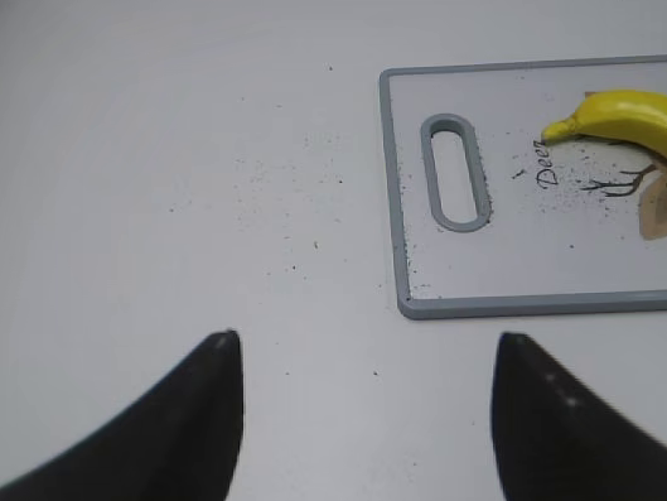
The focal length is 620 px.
1. How far does the board at pixel (517,246) lie from the point of view of this shot? Give it in cm. Reply in plain English.
The estimated depth of the board at pixel (517,246) from the camera is 38.9 cm.
2. I need the actual distance from point (477,207) to the board at pixel (517,246), not the on-screen one. Give it in cm. Reply in plain English.
The actual distance between point (477,207) and the board at pixel (517,246) is close to 3.9 cm.
3. Please tell me the depth of point (14,239) as seen from the camera. Give it in cm. Reply in plain English.
Seen from the camera, point (14,239) lies at a depth of 42.6 cm.
4. I need to know: is point (291,273) over 18 cm from the camera? (yes/no)
Yes
5. Which one is closer up, point (536,42) or point (8,304)? Reply in plain English.
The nearer to the camera, of point (536,42) and point (8,304), is point (8,304).
